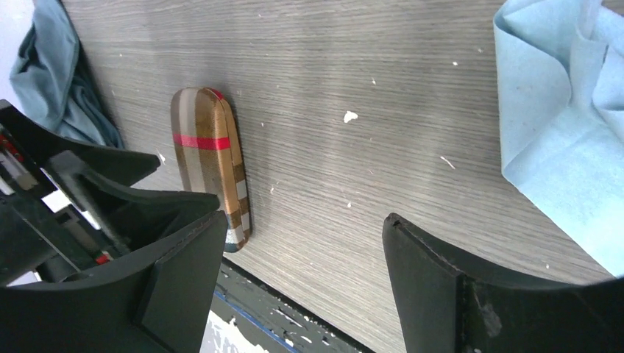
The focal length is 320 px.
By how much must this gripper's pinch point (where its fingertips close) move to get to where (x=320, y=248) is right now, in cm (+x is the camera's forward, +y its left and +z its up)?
(11.2, -1.3, -3.8)

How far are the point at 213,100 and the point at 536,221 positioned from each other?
0.742 ft

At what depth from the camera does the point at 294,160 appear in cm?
24.6

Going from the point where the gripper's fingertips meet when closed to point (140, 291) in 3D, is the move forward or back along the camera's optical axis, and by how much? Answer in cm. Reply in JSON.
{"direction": "back", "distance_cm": 7.4}

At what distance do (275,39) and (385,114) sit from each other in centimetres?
9.5

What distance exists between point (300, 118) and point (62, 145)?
0.589 feet

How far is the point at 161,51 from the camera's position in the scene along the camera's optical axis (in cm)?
31.2

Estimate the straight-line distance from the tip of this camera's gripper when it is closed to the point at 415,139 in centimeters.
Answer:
8.1

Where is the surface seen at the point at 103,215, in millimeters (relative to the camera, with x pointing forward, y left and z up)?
(170, 110, -19)

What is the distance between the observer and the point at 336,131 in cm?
21.2

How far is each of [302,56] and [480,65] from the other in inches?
4.23

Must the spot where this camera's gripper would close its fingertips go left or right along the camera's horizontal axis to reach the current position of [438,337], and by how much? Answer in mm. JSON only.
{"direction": "right", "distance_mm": 39}

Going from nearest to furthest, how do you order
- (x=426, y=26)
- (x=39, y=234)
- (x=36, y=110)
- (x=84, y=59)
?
(x=426, y=26) < (x=39, y=234) < (x=36, y=110) < (x=84, y=59)

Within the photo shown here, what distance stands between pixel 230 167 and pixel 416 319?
0.669ft

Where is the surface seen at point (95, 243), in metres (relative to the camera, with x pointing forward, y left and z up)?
(0.193, 0.130, -0.039)

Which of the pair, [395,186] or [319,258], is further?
[319,258]

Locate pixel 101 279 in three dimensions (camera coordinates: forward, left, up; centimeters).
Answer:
(7.0, 4.6, -2.2)

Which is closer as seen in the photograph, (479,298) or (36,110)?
(479,298)

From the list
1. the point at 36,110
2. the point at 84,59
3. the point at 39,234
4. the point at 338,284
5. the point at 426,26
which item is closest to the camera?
the point at 426,26

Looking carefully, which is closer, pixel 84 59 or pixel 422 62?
pixel 422 62

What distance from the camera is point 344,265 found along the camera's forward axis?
25.0cm

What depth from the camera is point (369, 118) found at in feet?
0.63

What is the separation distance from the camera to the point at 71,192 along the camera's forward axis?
16.1 centimetres

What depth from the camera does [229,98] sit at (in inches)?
10.66

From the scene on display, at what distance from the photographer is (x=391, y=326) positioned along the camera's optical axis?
0.24 metres

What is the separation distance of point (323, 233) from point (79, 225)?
0.16 metres

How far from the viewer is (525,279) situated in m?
0.07
